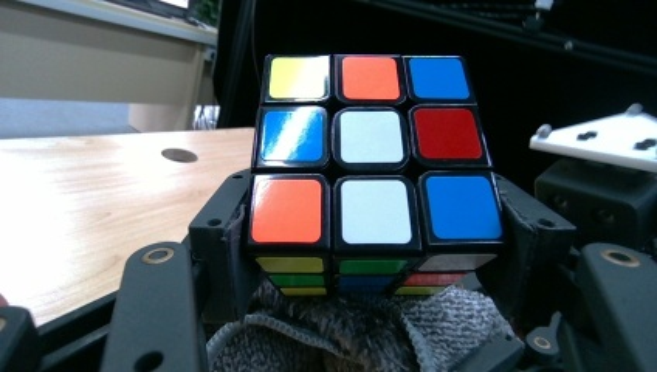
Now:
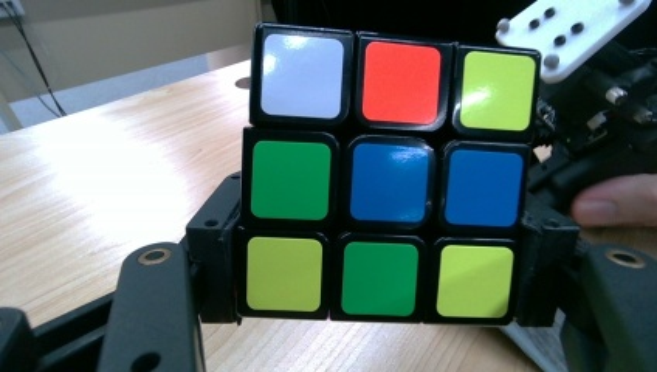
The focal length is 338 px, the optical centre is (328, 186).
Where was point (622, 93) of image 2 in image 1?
hidden
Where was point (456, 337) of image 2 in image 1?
out of view
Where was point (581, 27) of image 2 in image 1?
hidden
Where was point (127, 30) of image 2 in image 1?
[48, 58]
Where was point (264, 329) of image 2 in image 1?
out of view
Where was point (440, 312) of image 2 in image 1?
moved
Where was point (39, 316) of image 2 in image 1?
out of view
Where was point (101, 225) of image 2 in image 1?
out of view
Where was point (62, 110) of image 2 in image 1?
out of view
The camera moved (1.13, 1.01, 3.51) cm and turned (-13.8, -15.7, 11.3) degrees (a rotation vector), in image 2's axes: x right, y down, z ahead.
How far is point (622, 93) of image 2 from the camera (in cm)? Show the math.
Same point in image 1: hidden, so can't triangulate
Depth ≈ 15.0 cm
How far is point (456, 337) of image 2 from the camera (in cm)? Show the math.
Same point in image 1: out of view, so can't triangulate
Depth ≈ 17.8 cm
